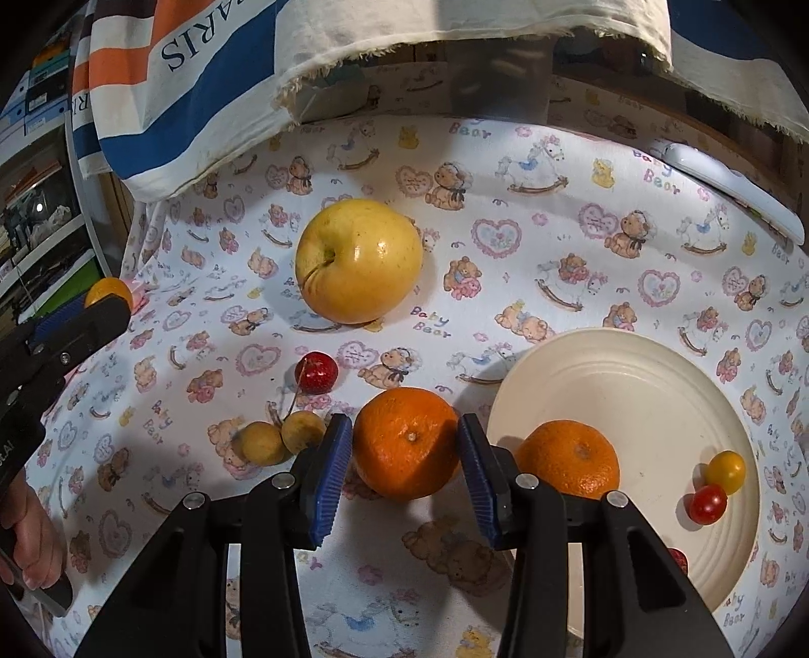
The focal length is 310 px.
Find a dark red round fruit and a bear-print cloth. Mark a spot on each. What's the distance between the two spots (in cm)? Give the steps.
Dark red round fruit: pixel (316, 371), depth ≈ 17.6 cm
Bear-print cloth: pixel (521, 265), depth ≈ 21.5 cm
Difference in the image plane ≈ 15.6 cm
Depth difference = 21.5 - 17.6 = 3.9 cm
Distance = sqrt(difference in the image plane^2 + depth difference^2) = sqrt(15.6^2 + 3.9^2) = 16.1 cm
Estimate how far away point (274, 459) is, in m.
0.140
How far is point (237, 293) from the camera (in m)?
0.277
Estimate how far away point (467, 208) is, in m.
0.204
